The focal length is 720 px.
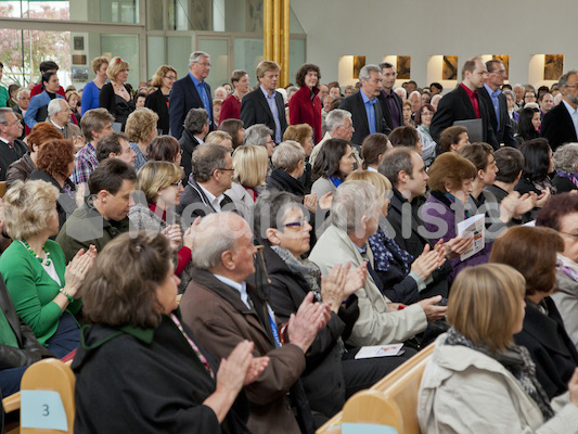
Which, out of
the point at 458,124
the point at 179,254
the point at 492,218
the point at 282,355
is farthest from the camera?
the point at 458,124

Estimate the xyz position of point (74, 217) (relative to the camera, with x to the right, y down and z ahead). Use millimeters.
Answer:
(-1221, 3, 4100)

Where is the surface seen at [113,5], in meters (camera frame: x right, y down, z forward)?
(-4.65, -5.58, 19.09)

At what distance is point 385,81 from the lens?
9734mm

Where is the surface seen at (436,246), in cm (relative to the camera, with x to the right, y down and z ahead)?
(83, 17, 410)

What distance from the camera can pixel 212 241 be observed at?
284 centimetres

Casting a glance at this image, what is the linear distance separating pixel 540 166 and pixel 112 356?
188 inches

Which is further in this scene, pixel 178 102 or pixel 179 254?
pixel 178 102

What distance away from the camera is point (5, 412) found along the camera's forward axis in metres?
2.84

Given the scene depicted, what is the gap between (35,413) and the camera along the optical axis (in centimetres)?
249

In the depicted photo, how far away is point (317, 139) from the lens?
948 centimetres

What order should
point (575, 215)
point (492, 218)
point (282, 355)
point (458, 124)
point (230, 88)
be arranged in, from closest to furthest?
point (282, 355), point (575, 215), point (492, 218), point (458, 124), point (230, 88)

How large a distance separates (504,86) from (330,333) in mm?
13789

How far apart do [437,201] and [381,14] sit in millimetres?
17015

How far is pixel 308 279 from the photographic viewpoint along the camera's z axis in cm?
331

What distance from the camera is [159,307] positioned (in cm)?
231

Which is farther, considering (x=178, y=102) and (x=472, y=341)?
(x=178, y=102)

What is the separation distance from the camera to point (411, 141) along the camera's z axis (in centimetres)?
667

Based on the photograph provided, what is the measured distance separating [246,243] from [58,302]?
1.18 metres

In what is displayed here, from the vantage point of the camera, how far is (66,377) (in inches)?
93.2

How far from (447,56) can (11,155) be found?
48.9 ft

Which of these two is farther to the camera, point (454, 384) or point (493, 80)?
point (493, 80)

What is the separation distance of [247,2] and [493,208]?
55.5 ft
